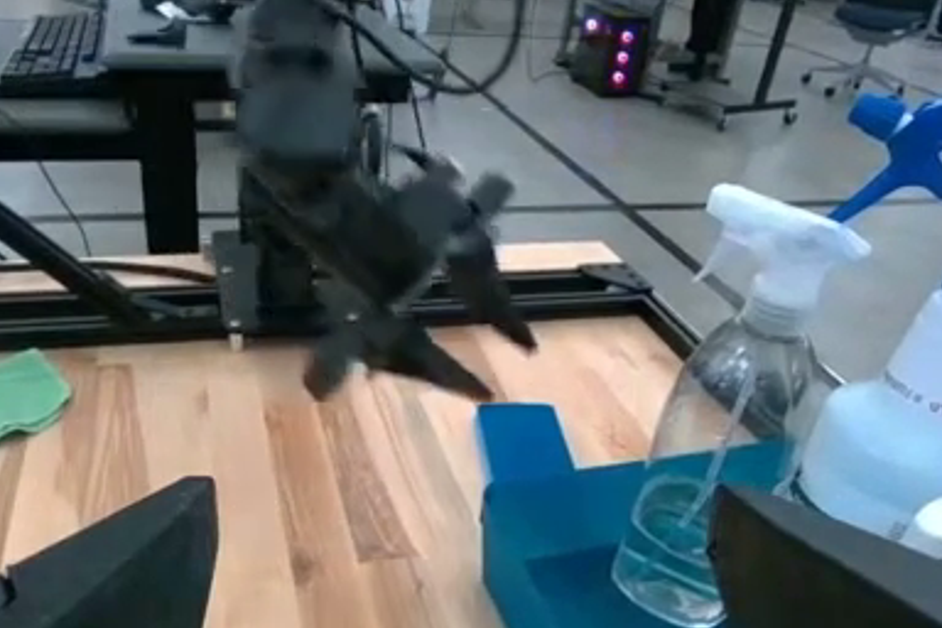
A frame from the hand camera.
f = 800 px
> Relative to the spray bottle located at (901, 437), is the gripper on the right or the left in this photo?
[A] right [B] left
B
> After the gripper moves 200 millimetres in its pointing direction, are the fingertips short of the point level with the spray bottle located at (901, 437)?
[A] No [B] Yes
B
